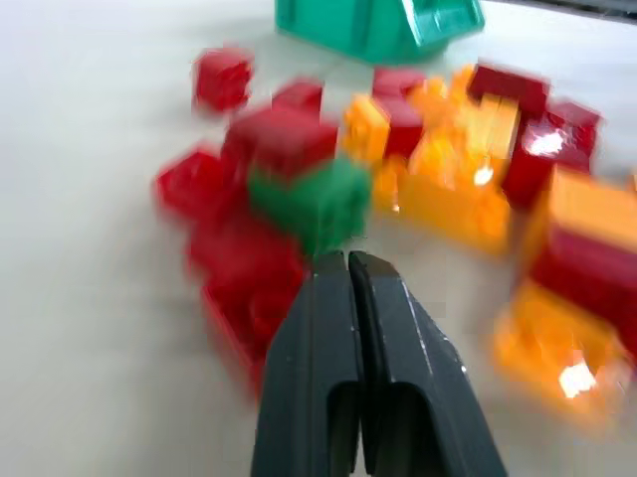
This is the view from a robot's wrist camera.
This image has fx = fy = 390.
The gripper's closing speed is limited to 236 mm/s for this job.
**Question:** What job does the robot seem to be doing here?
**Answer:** Picking up or sorting toy blocks

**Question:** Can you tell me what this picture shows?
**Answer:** A dark two-fingered gripper reaches toward a blurry pile of red, orange and green plastic blocks on a pale surface, with a teal container behind them.

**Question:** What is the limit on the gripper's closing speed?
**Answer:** The closing speed is limited to 236 mm/s.

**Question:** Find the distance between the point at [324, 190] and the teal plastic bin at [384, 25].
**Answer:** About 22.8 cm.

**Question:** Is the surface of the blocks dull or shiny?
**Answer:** They look shiny, with bright white glints on some of them.

